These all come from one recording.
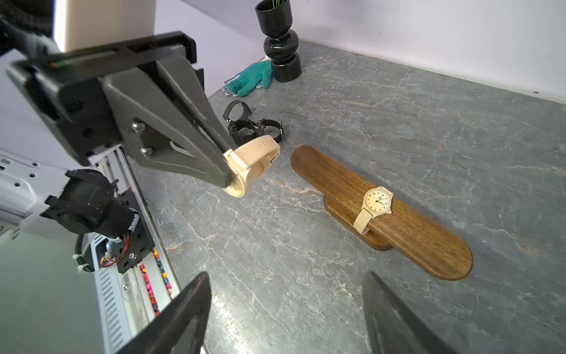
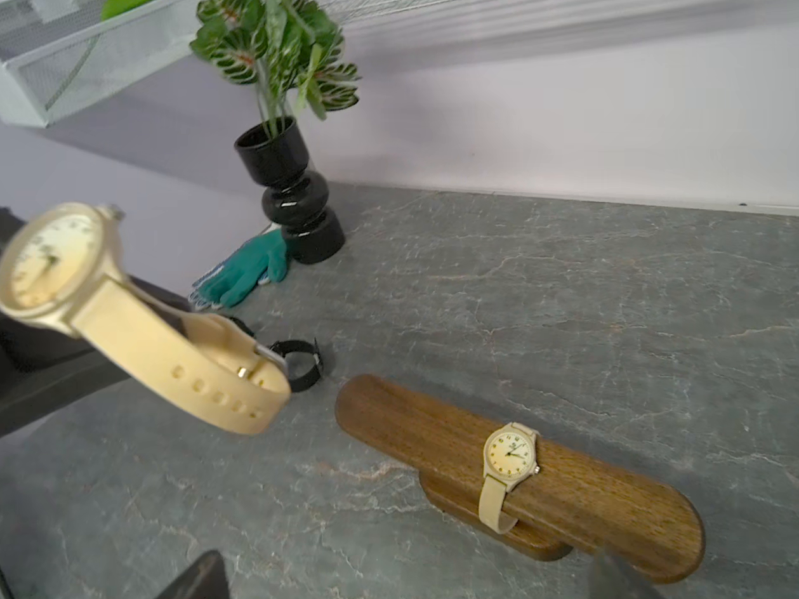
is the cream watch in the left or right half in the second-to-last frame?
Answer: right
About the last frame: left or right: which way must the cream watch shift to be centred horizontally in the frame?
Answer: right
